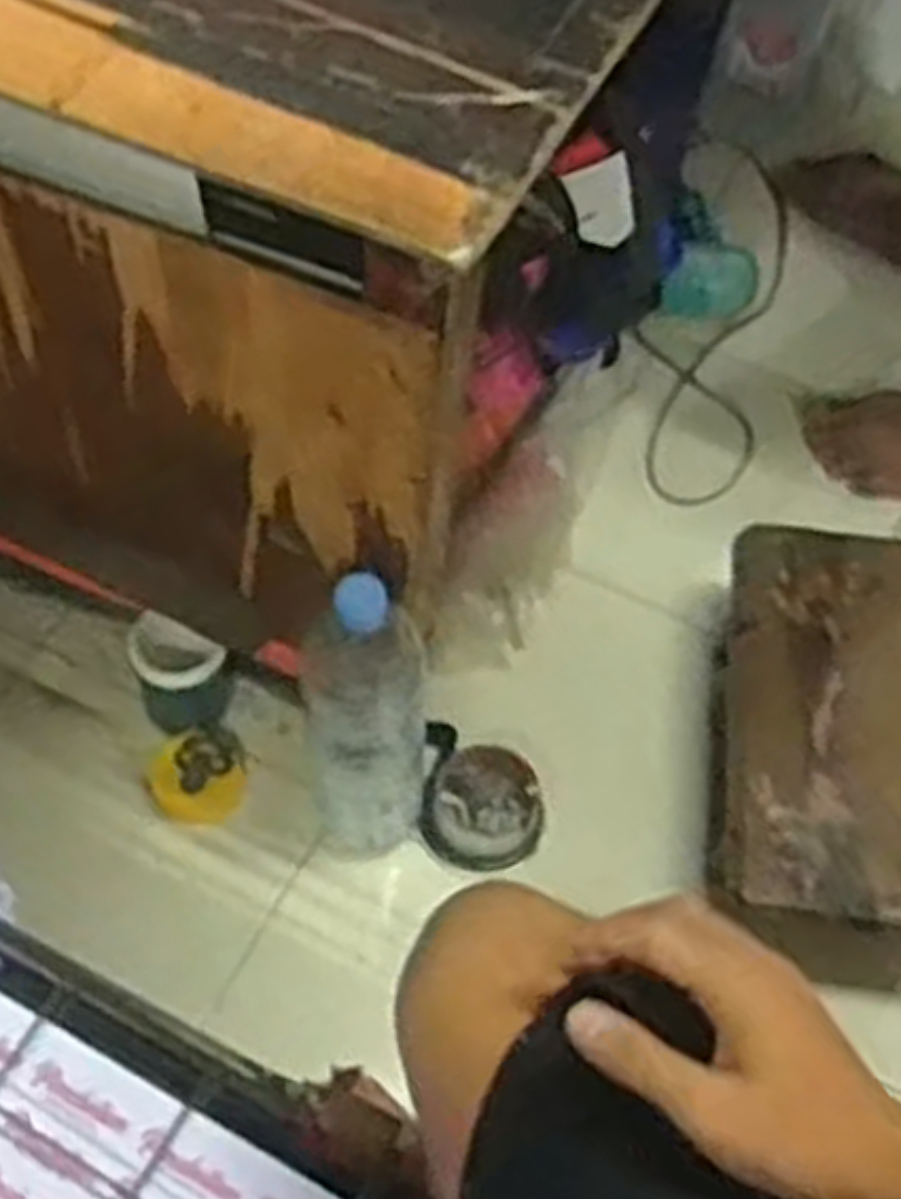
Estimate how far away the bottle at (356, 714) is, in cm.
107.9
